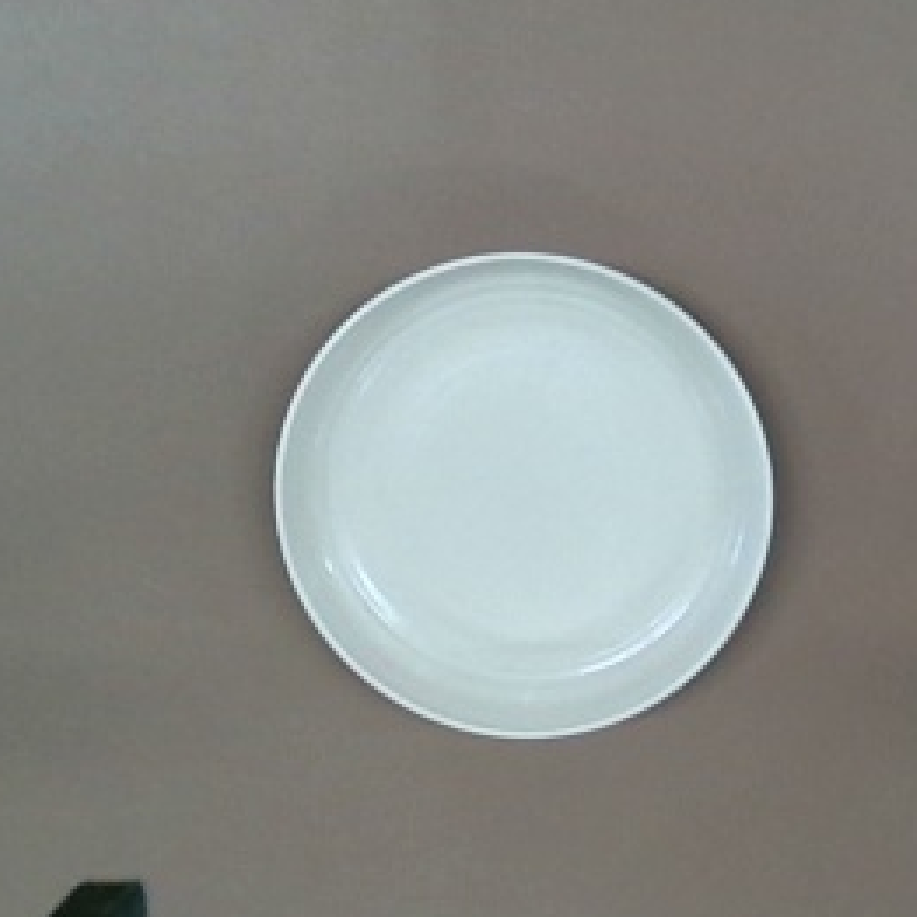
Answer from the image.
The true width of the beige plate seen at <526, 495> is 20.0 centimeters.
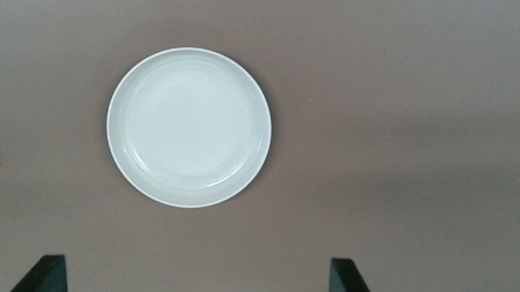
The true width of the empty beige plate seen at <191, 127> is 20.0 centimeters.
